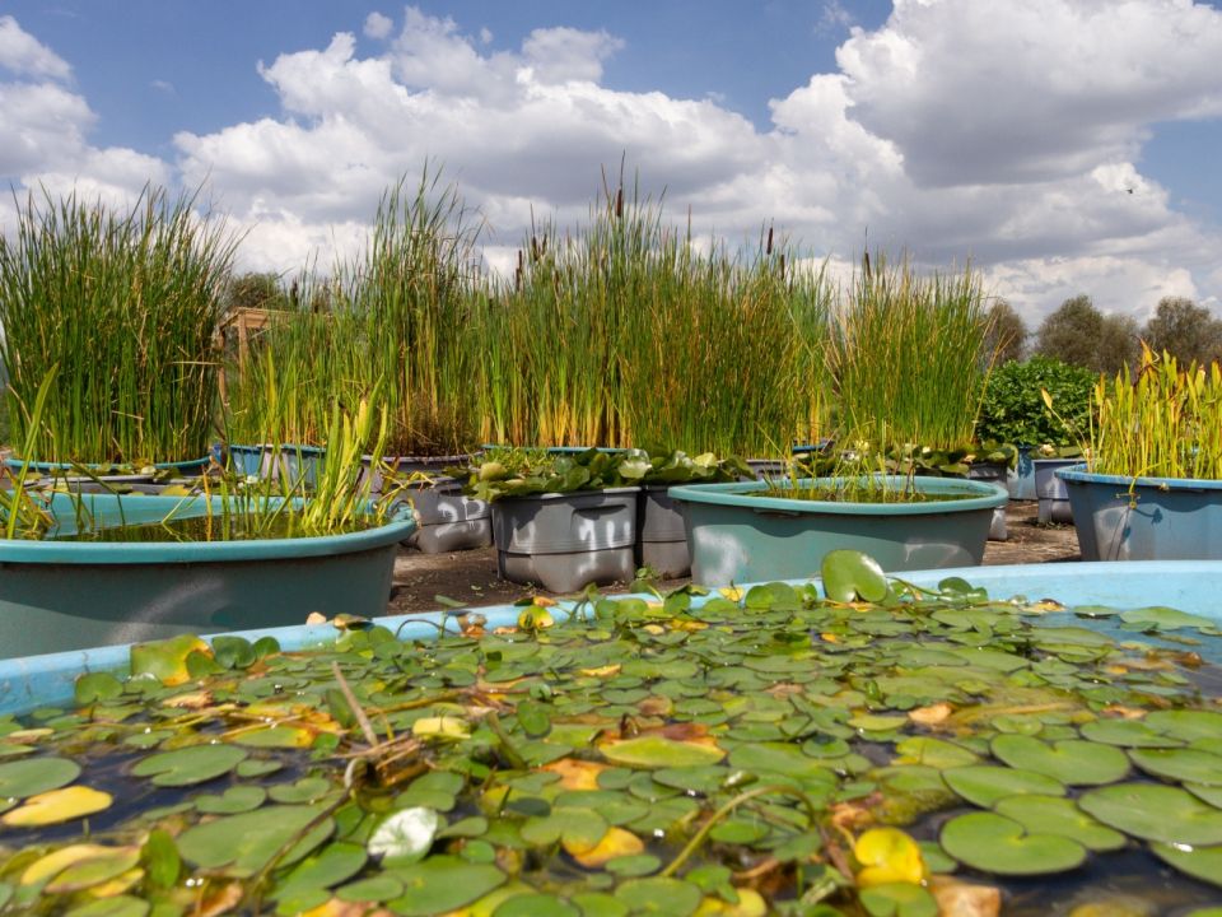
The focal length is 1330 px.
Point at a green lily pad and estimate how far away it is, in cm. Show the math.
Pixel: (252, 839)
Edge pixels: (178, 851), (334, 824)
Apparent span = sqrt((334 - 178)^2 + (851 - 824)^2) = 158 px
Real span ≈ 9.6 cm
Depth = focal length * real span / apparent span = 1330 * 9.6 / 158 = 80.8 cm
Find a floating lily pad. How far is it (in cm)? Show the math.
Pixel: (1007, 846)
Edge pixels: (940, 834), (1085, 860)
Apparent span = sqrt((1085 - 940)^2 + (860 - 834)^2) = 147 px
Real span ≈ 8.9 cm
Depth = focal length * real span / apparent span = 1330 * 8.9 / 147 = 80.5 cm
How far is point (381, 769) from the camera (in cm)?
86.3
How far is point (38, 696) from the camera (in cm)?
104.0
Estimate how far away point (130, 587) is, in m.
1.18
